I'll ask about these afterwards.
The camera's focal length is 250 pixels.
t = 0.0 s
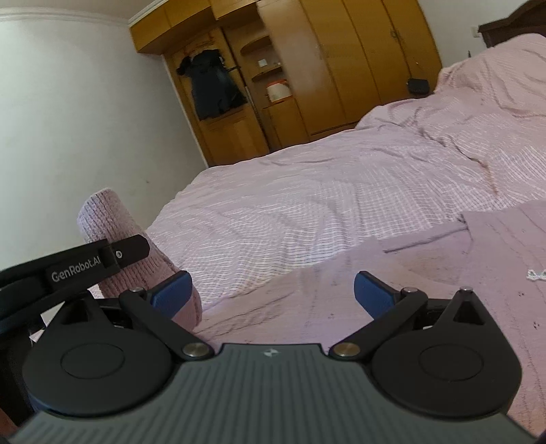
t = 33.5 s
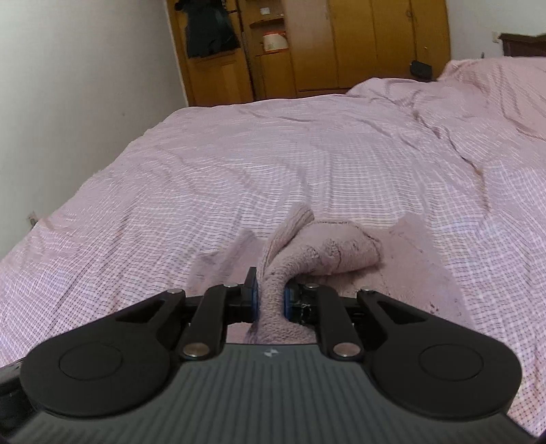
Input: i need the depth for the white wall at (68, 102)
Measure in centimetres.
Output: Roughly 138.9 centimeters.
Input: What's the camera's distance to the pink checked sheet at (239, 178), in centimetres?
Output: That's 51.5 centimeters.
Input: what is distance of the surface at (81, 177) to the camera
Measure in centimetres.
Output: The surface at (81, 177) sits about 162.0 centimeters away.
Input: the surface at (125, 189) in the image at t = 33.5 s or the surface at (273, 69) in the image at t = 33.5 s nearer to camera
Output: It looks like the surface at (125, 189) in the image at t = 33.5 s is nearer.
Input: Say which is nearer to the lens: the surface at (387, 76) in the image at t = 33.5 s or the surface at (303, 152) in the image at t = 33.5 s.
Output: Looks like the surface at (303, 152) in the image at t = 33.5 s.
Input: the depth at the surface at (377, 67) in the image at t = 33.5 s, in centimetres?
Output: It's 205.6 centimeters away.
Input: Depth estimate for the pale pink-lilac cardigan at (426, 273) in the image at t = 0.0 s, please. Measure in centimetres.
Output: Estimated at 27.6 centimeters.
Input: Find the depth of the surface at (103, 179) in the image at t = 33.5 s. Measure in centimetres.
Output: 67.8 centimeters.
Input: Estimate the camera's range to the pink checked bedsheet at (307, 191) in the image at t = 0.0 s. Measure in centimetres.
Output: 68.1 centimeters.
